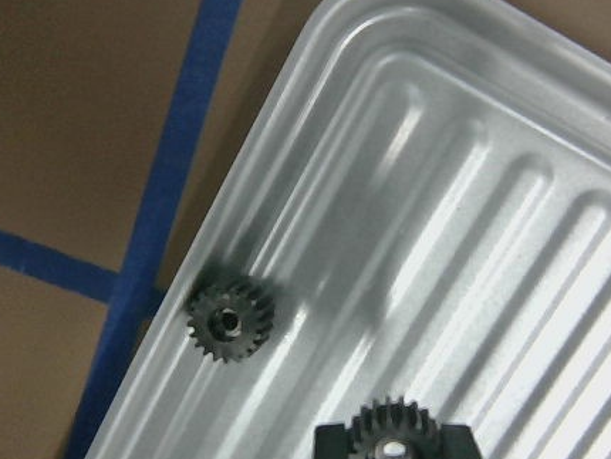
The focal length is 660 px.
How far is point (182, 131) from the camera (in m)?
0.18
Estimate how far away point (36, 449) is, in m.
0.20
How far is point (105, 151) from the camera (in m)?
0.18
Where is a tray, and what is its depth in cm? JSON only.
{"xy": [498, 236], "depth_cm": 18.0}
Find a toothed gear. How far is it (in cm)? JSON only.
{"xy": [392, 436], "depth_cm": 14.4}
